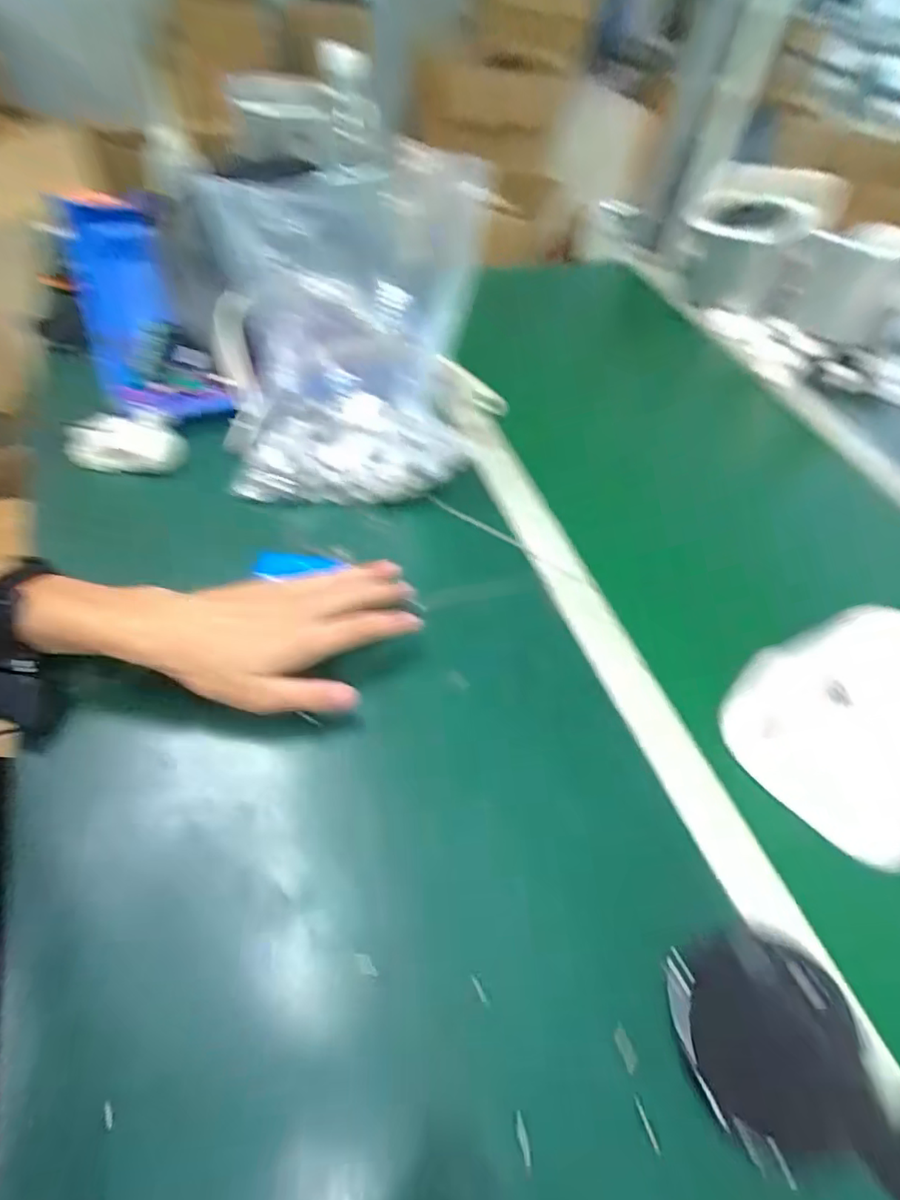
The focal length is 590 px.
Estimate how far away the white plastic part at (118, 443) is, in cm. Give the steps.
Edge pixels: (64, 441), (187, 446)
Actual size ≈ 11.2 cm
Apparent size = sqrt((187 - 64)^2 + (446 - 441)^2) = 123 px
Depth = focal length * actual size / apparent size = 590 * 11.2 / 123 = 53.7 cm
